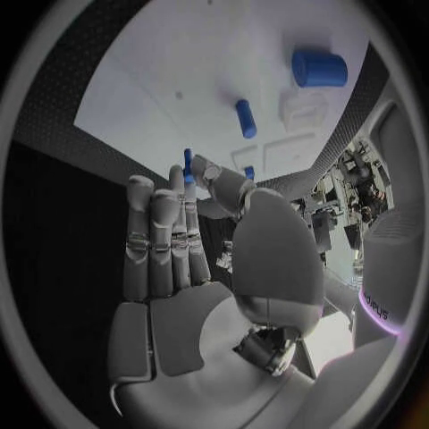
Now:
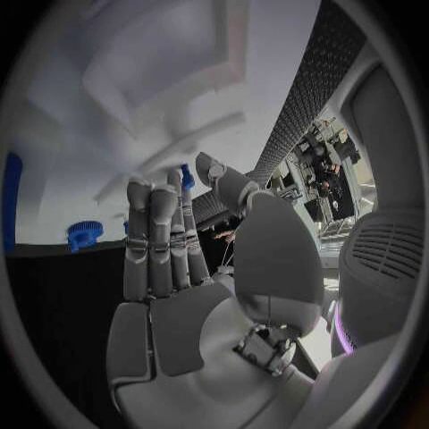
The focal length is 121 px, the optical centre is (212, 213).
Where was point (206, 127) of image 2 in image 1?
[300, 135]
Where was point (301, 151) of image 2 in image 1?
[347, 169]
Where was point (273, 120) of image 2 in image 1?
[326, 137]
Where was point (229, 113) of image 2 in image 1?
[309, 132]
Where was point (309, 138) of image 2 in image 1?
[356, 157]
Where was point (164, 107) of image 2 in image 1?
[292, 123]
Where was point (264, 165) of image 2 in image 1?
[316, 167]
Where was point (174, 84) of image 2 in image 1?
[299, 117]
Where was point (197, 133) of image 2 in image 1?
[296, 137]
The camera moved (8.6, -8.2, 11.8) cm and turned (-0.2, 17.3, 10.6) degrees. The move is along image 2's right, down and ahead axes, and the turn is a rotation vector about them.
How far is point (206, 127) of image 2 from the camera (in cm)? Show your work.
In image 1: (300, 135)
Lens distortion: too large to triangulate
Depth by eye ≈ 9.2 cm
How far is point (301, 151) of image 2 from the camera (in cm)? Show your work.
In image 1: (347, 169)
Lens distortion: too large to triangulate
Depth by eye ≈ 188.7 cm
